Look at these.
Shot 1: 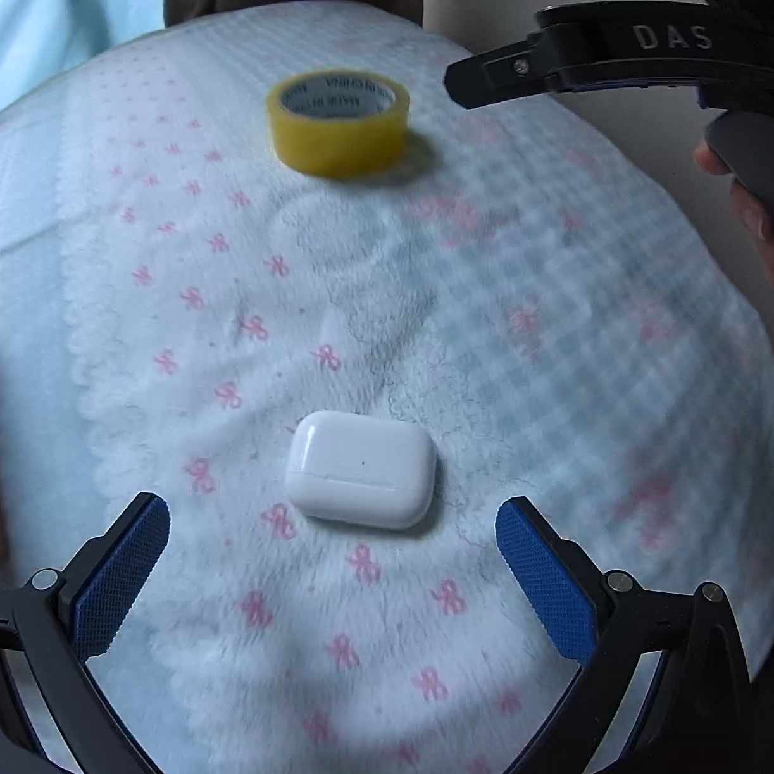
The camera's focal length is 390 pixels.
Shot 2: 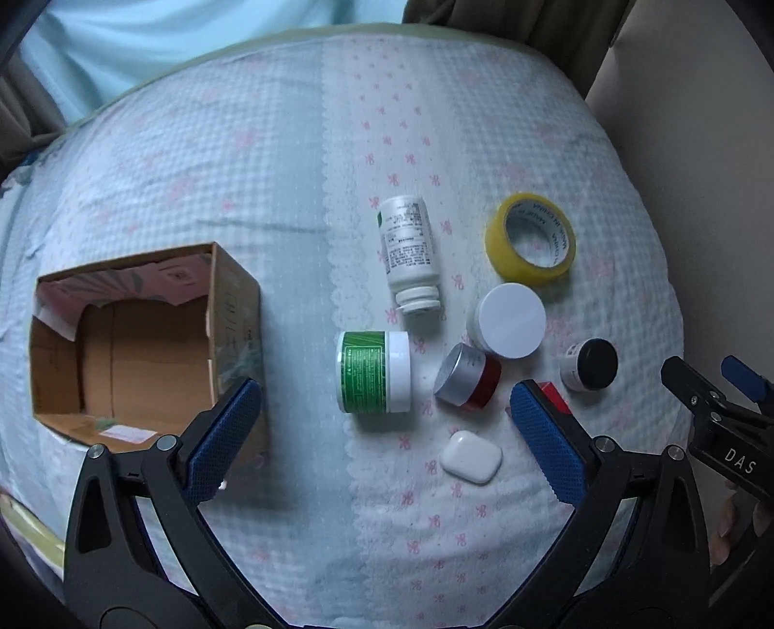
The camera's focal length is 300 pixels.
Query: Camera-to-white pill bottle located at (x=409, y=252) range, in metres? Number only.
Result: 0.239
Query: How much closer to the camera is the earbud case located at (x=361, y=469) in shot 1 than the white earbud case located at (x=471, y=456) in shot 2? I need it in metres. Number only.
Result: 0.087
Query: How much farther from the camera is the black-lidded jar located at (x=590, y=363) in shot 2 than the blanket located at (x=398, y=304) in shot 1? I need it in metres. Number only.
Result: 0.044
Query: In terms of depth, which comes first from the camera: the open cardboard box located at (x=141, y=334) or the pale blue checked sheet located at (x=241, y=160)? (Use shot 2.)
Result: open cardboard box
